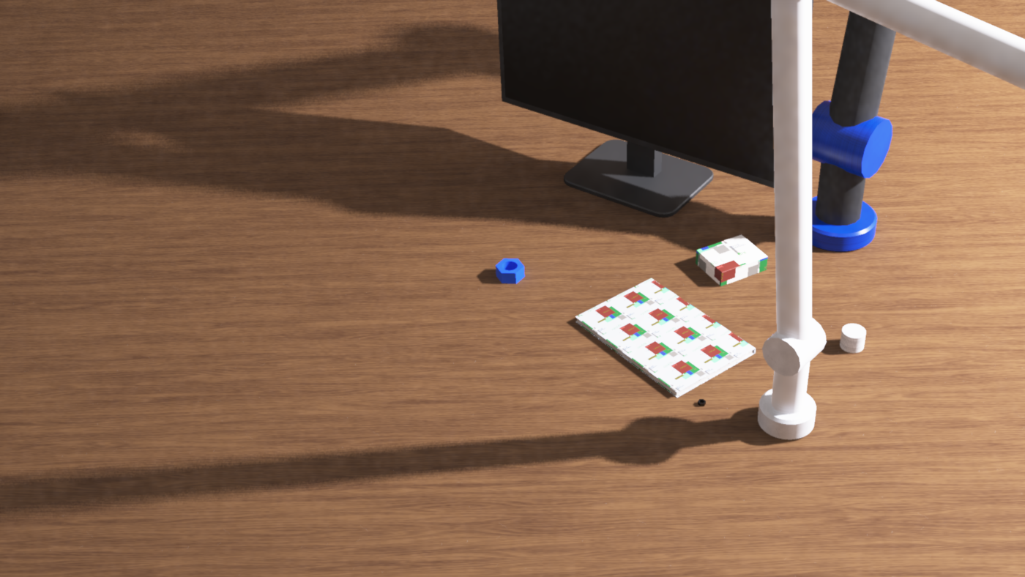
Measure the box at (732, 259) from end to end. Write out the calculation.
Actual size ≈ 9.4 cm
Edge pixels: (703, 270), (759, 250)
Size in the image = √((759 - 703)² + (270 - 250)²) = 59 px
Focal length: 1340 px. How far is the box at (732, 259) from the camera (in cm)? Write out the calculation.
Distance = focal length · actual size / size in the image = 1340 · 9.4 / 59 = 213.5 cm
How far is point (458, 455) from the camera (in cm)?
178.1
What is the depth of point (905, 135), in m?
2.397
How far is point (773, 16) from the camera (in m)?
1.483
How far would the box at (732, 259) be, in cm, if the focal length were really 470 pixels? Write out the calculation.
Distance = focal length · actual size / size in the image = 470 · 9.4 / 59 = 74.9 cm
